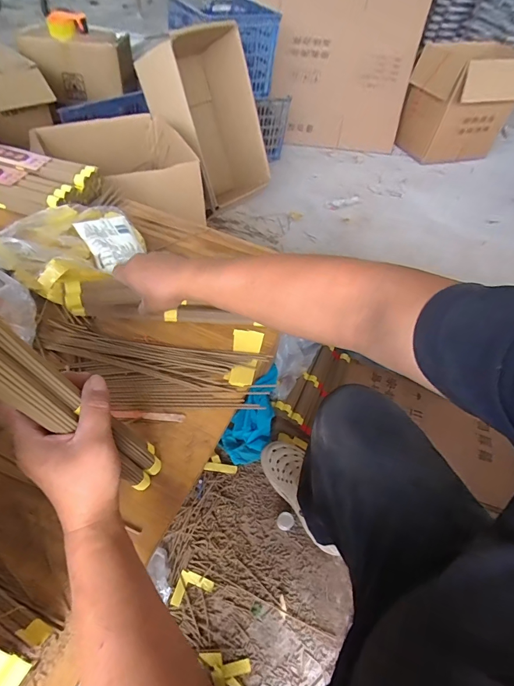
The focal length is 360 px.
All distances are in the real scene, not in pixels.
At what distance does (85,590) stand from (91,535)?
3.8 cm

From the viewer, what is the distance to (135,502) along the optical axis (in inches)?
15.43

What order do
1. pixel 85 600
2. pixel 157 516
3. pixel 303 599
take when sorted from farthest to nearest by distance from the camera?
pixel 303 599, pixel 157 516, pixel 85 600

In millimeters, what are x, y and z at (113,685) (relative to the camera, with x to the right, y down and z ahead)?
(-96, 231, 203)

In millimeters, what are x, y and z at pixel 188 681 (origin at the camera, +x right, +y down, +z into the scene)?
(-50, 247, 225)

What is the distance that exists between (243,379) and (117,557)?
12.18 inches

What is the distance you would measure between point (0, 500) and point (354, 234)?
1.582 metres

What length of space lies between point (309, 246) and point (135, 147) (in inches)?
29.38

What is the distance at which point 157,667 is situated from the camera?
0.716ft

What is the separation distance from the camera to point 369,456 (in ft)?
1.400

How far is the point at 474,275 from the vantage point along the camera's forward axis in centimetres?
161.7

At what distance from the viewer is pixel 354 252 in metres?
1.656

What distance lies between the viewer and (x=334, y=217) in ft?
5.514

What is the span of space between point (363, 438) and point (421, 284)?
18.8 centimetres

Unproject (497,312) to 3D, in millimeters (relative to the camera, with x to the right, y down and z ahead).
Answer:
(168, -17, 279)

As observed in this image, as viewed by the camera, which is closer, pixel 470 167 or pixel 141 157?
pixel 141 157

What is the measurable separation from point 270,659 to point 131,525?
505 millimetres

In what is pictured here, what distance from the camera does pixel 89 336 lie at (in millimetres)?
537

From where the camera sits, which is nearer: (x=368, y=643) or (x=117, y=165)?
(x=368, y=643)

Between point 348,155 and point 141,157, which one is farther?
point 348,155

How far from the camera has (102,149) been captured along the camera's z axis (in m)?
1.240

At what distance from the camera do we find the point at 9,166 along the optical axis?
753 millimetres

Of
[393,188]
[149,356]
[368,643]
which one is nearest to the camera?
[368,643]
